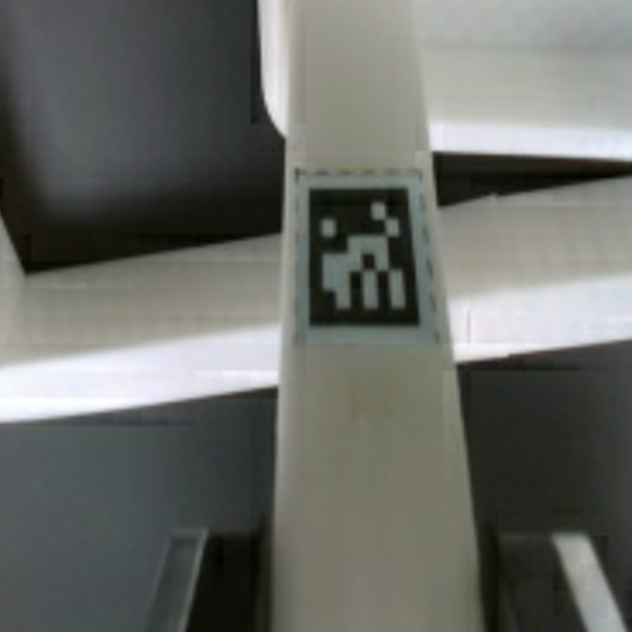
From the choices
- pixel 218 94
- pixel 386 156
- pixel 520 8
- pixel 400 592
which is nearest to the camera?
pixel 400 592

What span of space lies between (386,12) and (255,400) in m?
0.174

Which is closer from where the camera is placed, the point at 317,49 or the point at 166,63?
the point at 317,49

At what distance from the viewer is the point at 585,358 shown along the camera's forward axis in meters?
0.250

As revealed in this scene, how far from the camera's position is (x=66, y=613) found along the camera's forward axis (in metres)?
0.363

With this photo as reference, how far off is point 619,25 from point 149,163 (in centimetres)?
17.3

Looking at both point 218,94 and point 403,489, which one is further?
point 218,94

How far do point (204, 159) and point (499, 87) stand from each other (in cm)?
11.0

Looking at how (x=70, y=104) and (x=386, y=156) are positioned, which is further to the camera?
(x=70, y=104)

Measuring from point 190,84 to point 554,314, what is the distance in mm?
142

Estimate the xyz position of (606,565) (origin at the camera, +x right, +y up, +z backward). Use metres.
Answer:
(0.174, -0.084, -0.322)

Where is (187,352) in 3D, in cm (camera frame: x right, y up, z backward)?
(-4.9, -0.8, -21.1)

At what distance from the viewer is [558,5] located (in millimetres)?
177

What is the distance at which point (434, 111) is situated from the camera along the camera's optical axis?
0.170 meters

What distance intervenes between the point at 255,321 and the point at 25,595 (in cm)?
23.9

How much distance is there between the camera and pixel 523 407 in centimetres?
26.5

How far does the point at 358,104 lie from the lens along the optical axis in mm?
102

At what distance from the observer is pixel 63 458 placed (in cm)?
29.5

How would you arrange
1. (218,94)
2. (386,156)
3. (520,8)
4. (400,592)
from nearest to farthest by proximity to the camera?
(400,592) → (386,156) → (520,8) → (218,94)

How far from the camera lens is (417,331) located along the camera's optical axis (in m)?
0.083

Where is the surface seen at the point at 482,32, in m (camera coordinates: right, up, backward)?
(0.057, 0.055, -0.182)

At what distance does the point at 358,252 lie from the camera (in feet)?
0.292

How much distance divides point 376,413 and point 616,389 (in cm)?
22.6
